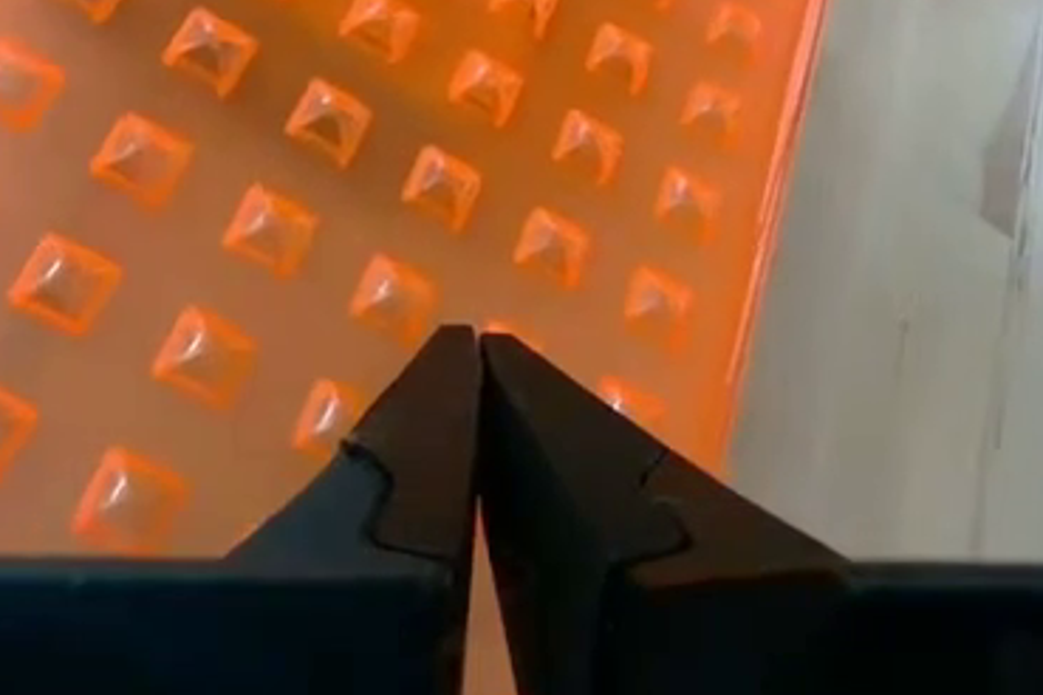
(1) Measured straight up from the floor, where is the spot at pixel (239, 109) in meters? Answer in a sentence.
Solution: It's 0.039 m up.
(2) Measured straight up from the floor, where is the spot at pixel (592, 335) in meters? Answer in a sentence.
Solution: It's 0.037 m up.
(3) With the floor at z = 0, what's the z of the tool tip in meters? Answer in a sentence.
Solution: I'd estimate 0.059 m.
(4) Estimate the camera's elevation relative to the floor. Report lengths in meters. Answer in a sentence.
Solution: It's 0.159 m up.
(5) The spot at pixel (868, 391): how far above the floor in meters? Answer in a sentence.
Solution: It's 0.000 m up.
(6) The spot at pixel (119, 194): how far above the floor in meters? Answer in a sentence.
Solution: It's 0.039 m up.
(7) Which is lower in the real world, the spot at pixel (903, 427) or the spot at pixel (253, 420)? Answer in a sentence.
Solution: It's the spot at pixel (903, 427).
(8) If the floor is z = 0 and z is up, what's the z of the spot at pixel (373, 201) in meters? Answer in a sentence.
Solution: Its height is 0.038 m.
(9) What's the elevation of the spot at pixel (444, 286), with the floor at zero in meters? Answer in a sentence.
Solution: It's 0.037 m up.
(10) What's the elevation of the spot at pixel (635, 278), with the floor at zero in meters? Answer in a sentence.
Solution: It's 0.037 m up.
